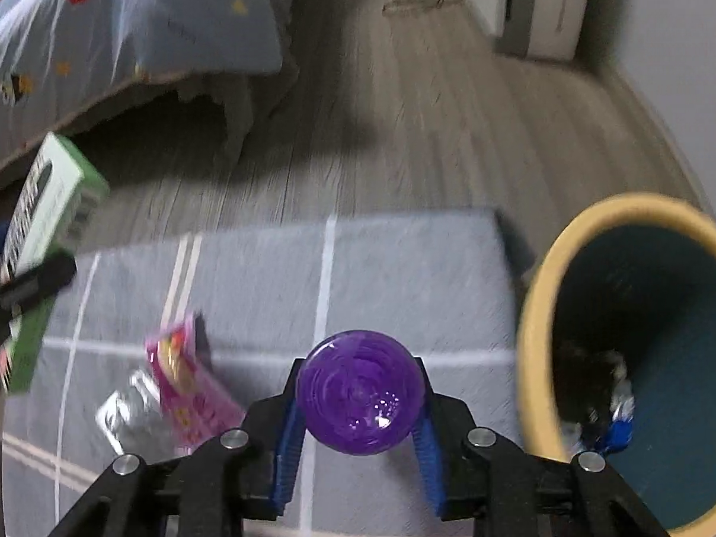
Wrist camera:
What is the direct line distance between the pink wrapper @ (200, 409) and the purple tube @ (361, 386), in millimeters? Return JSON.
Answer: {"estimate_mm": 168}
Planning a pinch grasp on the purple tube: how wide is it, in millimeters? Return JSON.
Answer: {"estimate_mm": 34}
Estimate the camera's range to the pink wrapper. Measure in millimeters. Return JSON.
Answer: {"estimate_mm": 211}
